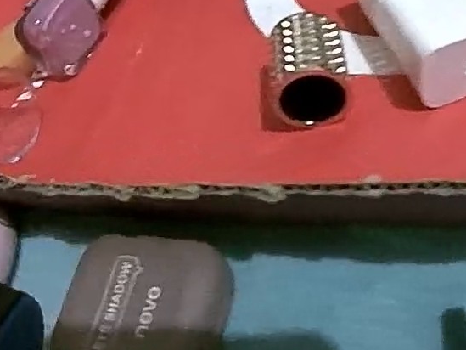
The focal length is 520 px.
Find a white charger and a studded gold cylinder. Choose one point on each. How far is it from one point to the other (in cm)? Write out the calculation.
White charger: pixel (462, 32), depth ≈ 14.0 cm
Studded gold cylinder: pixel (311, 102), depth ≈ 16.9 cm
Difference across the image ≈ 4.6 cm
Depth difference = 16.9 - 14.0 = 2.9 cm
Distance = √(difference across the image² + depth difference²) = √(4.6² + 2.9²) = 5.4 cm
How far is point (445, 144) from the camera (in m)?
0.149
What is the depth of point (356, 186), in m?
0.102
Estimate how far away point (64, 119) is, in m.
0.213
